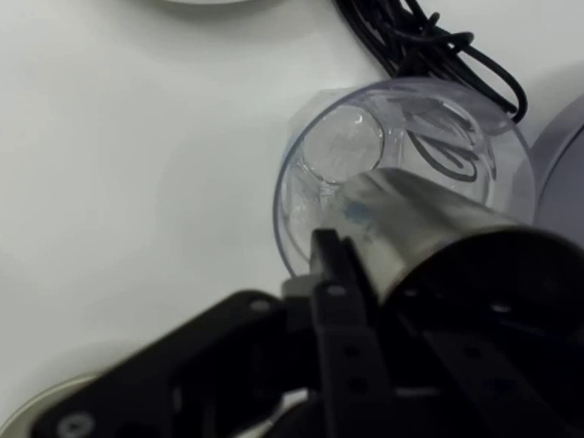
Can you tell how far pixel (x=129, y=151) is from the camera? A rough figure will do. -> I'd estimate 332mm.
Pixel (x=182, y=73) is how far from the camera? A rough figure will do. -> The depth is 319mm.
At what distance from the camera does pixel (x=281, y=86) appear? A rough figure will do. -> Estimated at 325mm.
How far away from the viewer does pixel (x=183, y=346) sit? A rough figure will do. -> Its depth is about 105mm.
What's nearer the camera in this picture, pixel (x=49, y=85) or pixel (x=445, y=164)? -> Looks like pixel (x=445, y=164).
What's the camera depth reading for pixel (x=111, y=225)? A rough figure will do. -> Pixel (x=111, y=225) sits about 346mm away.
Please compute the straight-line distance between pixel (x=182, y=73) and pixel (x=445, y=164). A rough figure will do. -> That's roughly 177mm.
